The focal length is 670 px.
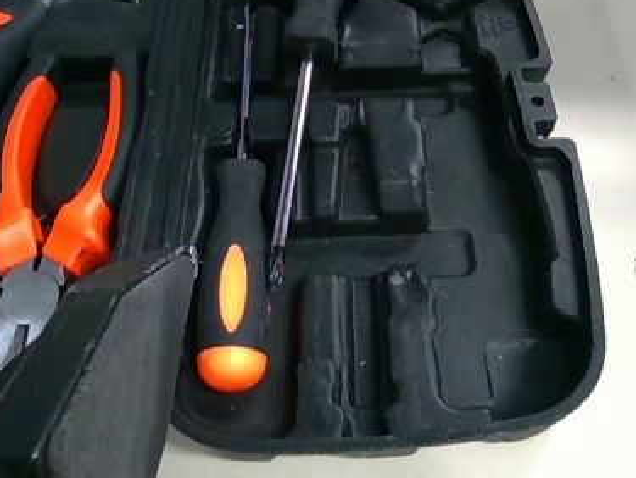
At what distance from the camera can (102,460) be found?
7.0 cm

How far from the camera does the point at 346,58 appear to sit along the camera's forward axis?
268 mm

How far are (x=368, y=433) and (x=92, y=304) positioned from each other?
131mm

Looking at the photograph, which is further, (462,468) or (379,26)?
(379,26)

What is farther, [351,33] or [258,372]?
[351,33]

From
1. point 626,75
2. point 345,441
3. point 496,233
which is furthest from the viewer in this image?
point 626,75

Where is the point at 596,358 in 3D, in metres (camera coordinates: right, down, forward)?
(0.082, 0.035, 0.193)

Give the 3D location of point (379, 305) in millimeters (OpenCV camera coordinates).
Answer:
(20, 22, 216)

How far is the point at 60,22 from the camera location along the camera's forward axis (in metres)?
0.280

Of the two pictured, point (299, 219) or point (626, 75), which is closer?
point (299, 219)

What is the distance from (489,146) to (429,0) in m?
0.080

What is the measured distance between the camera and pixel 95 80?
0.904ft

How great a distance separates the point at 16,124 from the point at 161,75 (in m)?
0.055

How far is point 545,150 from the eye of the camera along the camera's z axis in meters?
0.233

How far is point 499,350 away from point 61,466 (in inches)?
6.54

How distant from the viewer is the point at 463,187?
24.4 cm

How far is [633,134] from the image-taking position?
0.874 feet

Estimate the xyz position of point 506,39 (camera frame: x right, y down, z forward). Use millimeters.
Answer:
(76, -81, 267)

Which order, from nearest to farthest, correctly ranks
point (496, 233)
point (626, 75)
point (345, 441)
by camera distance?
1. point (345, 441)
2. point (496, 233)
3. point (626, 75)

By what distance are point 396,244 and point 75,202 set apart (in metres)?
0.110

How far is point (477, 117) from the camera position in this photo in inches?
10.30

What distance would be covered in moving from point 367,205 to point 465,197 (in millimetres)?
37

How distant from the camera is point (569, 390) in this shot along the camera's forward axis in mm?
194
